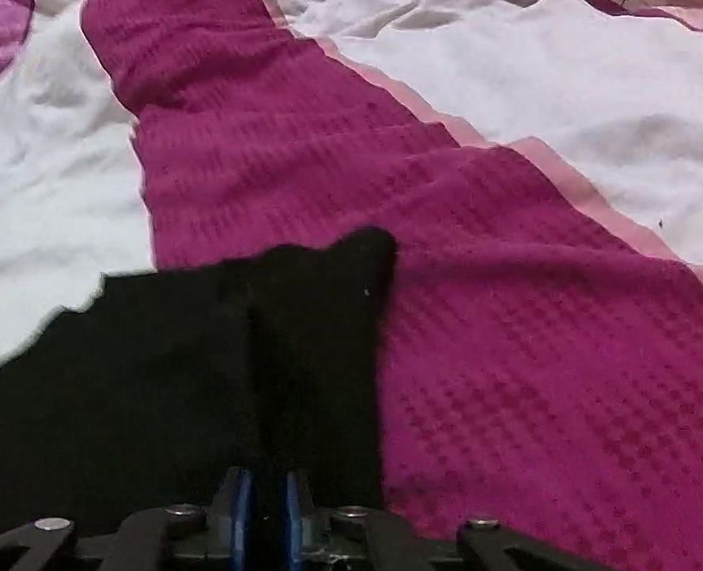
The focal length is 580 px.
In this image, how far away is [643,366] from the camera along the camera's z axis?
6.50 inches

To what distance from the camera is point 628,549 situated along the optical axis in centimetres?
12.4

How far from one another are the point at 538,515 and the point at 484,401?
4.2 centimetres

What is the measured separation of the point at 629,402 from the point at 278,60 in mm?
412

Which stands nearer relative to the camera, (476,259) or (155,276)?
(476,259)

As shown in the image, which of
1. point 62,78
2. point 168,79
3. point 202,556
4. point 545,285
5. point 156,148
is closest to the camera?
point 202,556

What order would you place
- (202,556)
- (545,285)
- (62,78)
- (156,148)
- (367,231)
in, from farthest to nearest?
(62,78)
(156,148)
(367,231)
(545,285)
(202,556)

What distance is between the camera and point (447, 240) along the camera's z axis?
0.234 metres

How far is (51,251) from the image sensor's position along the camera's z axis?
0.383 m

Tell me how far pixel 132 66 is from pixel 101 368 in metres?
0.376

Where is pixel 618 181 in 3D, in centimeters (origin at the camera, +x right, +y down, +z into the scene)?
(11.2, -4.5, 22.8)

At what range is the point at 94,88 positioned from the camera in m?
0.543

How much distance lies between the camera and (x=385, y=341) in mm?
207

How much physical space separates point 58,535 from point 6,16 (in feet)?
3.281

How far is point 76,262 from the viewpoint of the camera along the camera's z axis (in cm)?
36.3

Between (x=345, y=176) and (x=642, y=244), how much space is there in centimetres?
15.7

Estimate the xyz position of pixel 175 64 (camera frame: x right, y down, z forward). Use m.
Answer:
(-0.154, -0.204, 0.495)

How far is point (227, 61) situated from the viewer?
0.486 metres

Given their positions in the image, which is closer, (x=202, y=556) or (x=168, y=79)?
(x=202, y=556)

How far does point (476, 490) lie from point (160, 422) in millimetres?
108

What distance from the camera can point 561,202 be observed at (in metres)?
0.229

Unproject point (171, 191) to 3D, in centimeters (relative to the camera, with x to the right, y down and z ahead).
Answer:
(-11.8, -6.4, 37.8)

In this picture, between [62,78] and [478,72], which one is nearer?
[478,72]
